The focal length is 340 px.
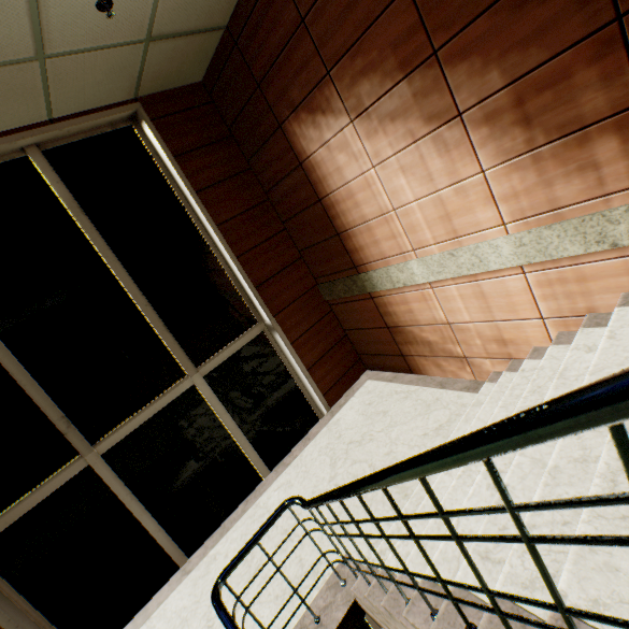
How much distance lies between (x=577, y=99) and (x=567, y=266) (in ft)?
4.10

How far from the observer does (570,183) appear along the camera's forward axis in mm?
2560

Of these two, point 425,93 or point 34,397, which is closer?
point 425,93

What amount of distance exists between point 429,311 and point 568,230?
5.71 feet

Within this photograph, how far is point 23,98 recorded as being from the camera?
3.19m

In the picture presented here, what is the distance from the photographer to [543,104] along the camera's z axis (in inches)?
94.7

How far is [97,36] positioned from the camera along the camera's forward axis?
2.99 m

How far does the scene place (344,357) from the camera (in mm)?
5751

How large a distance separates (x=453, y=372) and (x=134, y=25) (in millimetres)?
5106

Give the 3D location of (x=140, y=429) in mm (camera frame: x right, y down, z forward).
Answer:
(-2103, 1385, 4153)

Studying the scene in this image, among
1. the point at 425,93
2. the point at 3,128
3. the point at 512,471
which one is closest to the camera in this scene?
the point at 512,471

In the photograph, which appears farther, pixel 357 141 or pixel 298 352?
pixel 298 352

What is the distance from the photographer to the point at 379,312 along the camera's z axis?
4905mm

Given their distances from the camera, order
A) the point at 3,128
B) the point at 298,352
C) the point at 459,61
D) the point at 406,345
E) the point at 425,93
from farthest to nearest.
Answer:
1. the point at 298,352
2. the point at 406,345
3. the point at 3,128
4. the point at 425,93
5. the point at 459,61

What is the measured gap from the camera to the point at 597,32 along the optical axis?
2050mm

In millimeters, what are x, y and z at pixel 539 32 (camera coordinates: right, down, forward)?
(1456, -1828, 2213)

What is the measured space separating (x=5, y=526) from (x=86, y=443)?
0.95 meters

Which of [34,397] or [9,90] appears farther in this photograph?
[34,397]

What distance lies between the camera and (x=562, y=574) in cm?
129

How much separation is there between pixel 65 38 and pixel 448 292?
430cm

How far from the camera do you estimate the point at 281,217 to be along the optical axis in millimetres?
5221

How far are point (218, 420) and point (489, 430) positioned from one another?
4.46 metres

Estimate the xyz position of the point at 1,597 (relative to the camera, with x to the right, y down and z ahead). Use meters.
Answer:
(-3.01, 2.72, 3.32)
